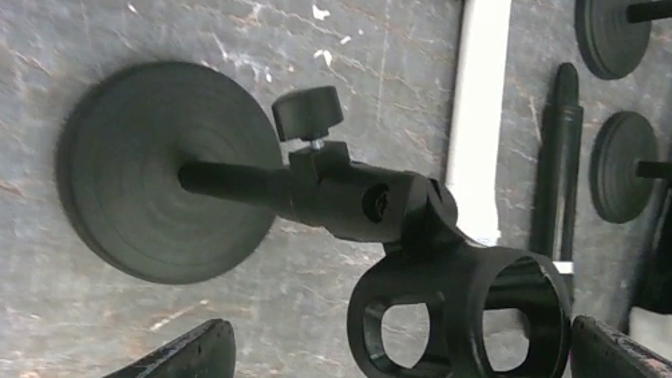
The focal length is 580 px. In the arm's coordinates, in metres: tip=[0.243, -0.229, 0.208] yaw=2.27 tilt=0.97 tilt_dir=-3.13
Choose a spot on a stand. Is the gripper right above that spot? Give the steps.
Stand: at (178, 185)
Going straight down, the gripper lands at: (399, 334)
Error right in the image ≈ 0.018 m, ignoring height (the point only appears left of the landing spot because of the viewpoint)
Error up in the image ≈ 0.031 m
Image right, in the arm's axes = (cos(yaw), sin(yaw)) = (cos(2.27), sin(2.27)) = (-0.644, 0.765)
Image up, in the arm's axes = (-sin(yaw), cos(yaw)) = (-0.765, -0.644)
Move = error right × image right + error up × image up = 0.018 × (-0.644, 0.765) + 0.031 × (-0.765, -0.644) = (-0.035, -0.006) m
Target = tip + move = (0.243, -0.229) + (-0.035, -0.006) = (0.208, -0.235) m
Distance to move = √((-0.035)² + (-0.006)²) = 0.036 m
Lined up (within 0.02 m)? 0.036 ≥ 0.02, so no
